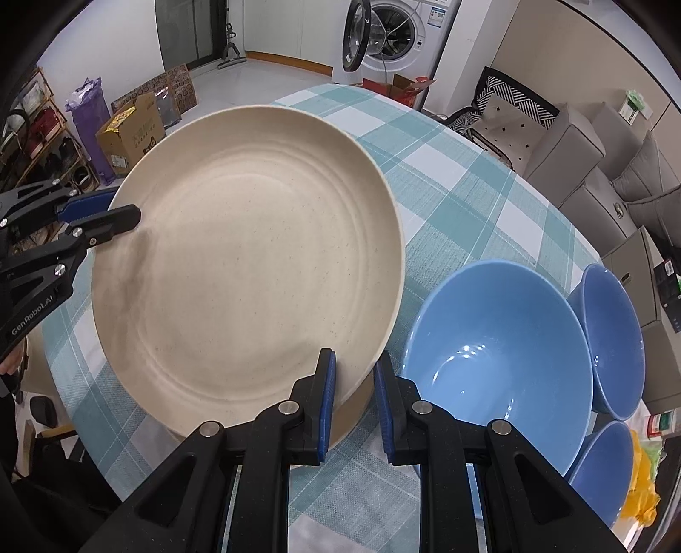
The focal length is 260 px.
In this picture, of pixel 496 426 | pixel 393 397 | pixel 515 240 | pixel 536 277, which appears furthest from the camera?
pixel 515 240

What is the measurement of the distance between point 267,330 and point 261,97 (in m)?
1.608

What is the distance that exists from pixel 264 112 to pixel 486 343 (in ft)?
0.802

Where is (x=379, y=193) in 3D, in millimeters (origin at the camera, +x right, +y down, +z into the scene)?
(14, -55, 134)

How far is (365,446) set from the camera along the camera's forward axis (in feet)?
0.587

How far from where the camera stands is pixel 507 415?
17.8 centimetres

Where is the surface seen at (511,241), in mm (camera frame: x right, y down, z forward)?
(205, -68, 288)

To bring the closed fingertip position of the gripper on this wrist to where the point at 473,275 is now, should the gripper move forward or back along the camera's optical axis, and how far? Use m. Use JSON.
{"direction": "forward", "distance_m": 0.031}

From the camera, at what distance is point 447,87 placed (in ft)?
3.064

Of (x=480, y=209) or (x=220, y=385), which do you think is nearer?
(x=220, y=385)

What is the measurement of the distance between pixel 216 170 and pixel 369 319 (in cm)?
13.9

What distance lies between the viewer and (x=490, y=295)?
17.6cm

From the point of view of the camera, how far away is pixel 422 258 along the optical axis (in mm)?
255

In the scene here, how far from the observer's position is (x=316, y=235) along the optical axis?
0.486 feet

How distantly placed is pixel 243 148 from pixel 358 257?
0.108 m

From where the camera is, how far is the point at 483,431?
0.067m

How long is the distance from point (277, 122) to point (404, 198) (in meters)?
0.185

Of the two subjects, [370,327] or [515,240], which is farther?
[515,240]

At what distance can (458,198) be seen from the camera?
303mm

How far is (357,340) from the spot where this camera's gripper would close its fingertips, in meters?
0.013

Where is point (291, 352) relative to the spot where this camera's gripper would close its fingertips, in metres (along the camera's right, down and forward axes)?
(-0.035, -0.004, 0.009)

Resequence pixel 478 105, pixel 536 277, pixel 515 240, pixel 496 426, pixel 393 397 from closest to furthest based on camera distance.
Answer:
pixel 496 426
pixel 393 397
pixel 536 277
pixel 515 240
pixel 478 105

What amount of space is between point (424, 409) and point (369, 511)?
0.161 meters

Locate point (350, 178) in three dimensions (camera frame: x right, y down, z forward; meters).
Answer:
(-0.001, -0.067, 0.141)

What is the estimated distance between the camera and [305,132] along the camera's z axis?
5.39 inches

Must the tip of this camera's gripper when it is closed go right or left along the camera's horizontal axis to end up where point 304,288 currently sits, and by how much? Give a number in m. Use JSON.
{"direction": "left", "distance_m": 0.028}

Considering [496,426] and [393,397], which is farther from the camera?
[393,397]
